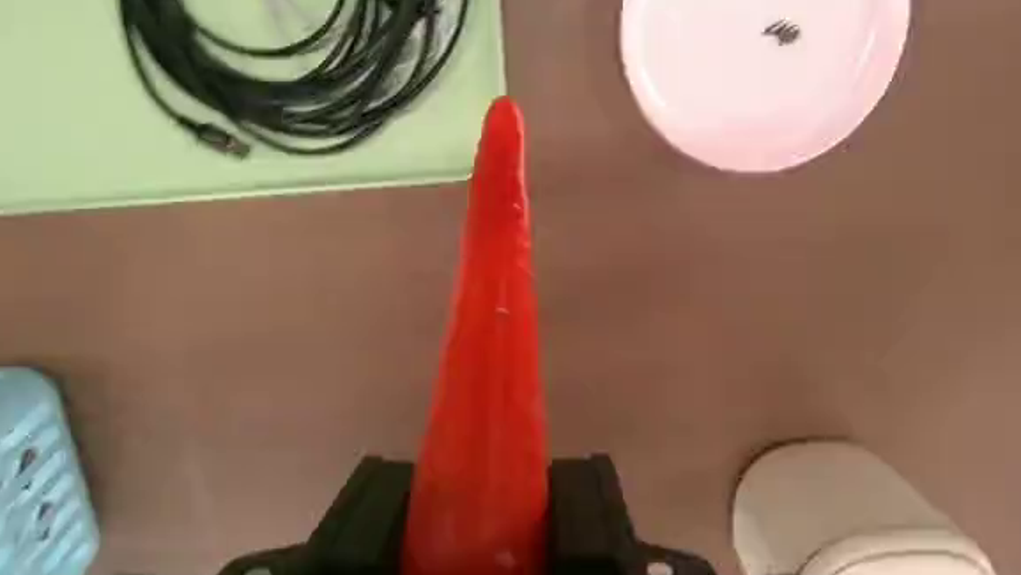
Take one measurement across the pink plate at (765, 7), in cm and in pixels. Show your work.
True size ≈ 18.5 cm
Edge pixels: (621, 16), (908, 16)
Size in pixels = 908 − 621 = 287 px
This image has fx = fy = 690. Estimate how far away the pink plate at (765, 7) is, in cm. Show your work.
Distance from the camera = focal length × true size / size in pixels = 690 × 18.5 / 287 = 44.5 cm
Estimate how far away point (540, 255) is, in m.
0.479
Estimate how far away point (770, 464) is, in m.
0.524
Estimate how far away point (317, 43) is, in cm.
42.7
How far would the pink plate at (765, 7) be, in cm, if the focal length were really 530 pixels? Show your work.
Distance from the camera = focal length × true size / size in pixels = 530 × 18.5 / 287 = 34.2 cm
